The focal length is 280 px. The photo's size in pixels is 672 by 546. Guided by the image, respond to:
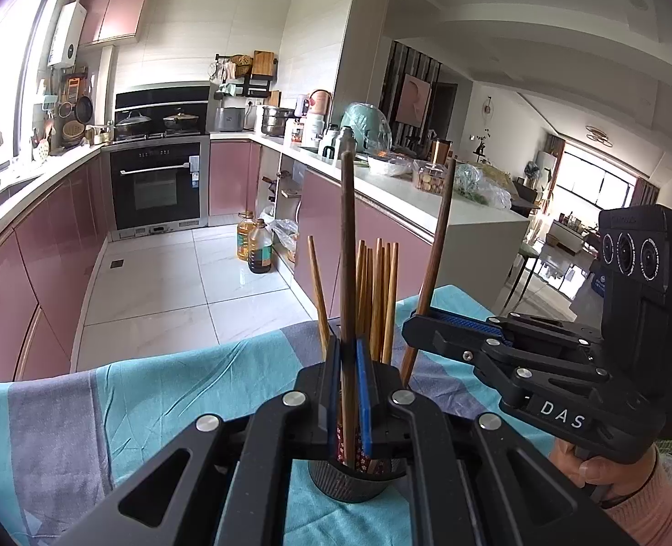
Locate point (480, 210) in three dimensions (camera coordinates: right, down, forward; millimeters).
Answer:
(521, -227, 906)

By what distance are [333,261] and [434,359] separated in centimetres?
86.4

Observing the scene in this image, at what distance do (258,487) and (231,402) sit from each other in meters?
0.270

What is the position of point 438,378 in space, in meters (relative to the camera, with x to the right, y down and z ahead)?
(0.139, 0.144, 0.348)

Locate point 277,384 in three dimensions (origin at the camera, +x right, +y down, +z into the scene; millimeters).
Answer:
(-69, 131, 306)

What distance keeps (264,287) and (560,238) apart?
14.426ft

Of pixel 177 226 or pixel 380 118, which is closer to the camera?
pixel 380 118

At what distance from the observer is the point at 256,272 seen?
1.790 m

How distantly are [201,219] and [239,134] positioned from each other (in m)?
0.783

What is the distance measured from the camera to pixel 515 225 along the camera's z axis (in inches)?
36.72

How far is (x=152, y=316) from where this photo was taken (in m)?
1.257

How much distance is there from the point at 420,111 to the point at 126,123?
3520 mm

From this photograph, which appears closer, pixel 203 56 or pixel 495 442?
pixel 495 442

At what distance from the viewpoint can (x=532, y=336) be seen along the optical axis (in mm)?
130

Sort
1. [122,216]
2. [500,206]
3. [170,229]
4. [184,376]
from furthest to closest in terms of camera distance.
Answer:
[170,229] > [122,216] > [500,206] > [184,376]

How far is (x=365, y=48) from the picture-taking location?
1.391 m

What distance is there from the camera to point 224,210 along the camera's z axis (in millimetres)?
2247

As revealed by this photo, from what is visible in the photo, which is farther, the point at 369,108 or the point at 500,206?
the point at 369,108

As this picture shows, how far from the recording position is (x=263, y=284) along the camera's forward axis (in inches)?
66.31

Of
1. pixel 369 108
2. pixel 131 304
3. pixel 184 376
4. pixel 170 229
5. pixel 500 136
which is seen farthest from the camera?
pixel 500 136

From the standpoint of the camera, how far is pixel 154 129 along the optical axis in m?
1.706

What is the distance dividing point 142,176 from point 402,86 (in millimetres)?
3162

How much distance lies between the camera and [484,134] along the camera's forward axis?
13.062 feet
